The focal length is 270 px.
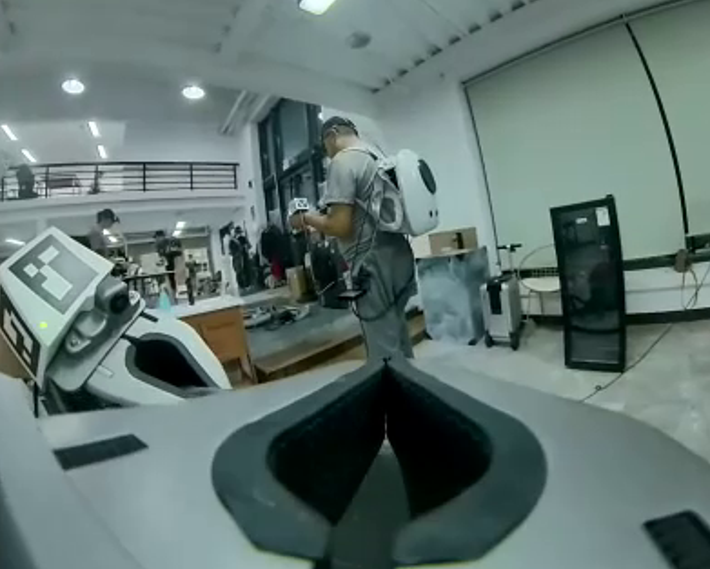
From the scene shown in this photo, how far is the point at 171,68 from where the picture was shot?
165.5 cm

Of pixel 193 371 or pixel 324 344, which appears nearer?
pixel 193 371

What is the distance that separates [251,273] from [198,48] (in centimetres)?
528.2

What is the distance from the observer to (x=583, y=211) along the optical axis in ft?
4.034

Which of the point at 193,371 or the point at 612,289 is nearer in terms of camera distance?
the point at 193,371

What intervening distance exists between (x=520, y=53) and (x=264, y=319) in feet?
12.809

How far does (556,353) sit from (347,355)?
1673mm

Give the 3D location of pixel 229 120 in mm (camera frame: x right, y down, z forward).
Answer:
(-3607, -4322, 6415)

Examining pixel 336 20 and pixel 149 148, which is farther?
pixel 149 148

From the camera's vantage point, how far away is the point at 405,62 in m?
2.391

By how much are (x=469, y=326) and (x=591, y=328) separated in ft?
3.400

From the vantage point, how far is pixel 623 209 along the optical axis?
5.404ft

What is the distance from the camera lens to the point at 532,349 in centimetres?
191.5

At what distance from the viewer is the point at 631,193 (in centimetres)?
155.8

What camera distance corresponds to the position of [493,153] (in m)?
2.413

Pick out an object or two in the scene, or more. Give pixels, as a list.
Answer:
- thin grey sheet (376, 520)

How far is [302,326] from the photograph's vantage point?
115.43 inches

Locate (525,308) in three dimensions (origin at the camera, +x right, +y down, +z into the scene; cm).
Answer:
(160.9, 28.1, 235.1)
